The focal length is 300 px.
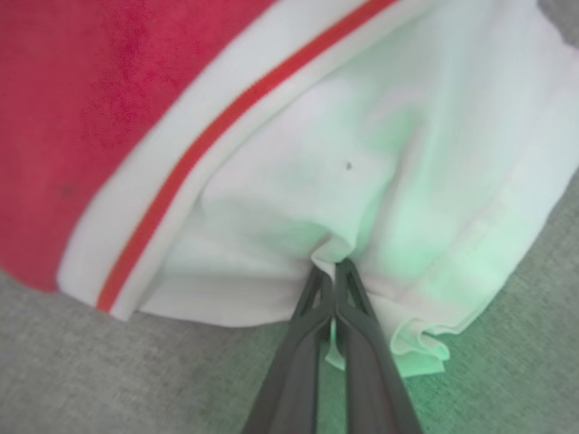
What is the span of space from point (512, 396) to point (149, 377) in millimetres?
134

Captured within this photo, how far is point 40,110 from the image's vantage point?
0.288 feet

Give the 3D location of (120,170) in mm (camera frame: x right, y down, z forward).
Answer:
(-48, -14, 92)

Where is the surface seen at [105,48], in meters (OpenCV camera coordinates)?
(-0.051, -0.047, 0.086)

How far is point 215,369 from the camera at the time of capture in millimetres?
100

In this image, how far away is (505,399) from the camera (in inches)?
4.17

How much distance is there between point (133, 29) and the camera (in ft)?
0.28

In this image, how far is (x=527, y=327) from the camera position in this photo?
103mm

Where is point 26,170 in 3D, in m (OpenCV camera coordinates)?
(-0.074, -0.013, 0.090)

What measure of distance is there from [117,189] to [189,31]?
0.164ft

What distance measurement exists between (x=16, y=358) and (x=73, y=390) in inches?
0.78

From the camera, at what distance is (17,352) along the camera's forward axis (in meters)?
0.10

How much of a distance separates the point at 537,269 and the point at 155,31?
0.494ft

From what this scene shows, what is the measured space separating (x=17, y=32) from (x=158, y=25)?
0.122ft

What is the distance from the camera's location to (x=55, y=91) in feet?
0.29

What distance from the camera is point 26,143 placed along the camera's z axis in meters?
0.09

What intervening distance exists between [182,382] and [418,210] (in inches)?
3.68

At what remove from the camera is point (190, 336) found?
9.8 cm
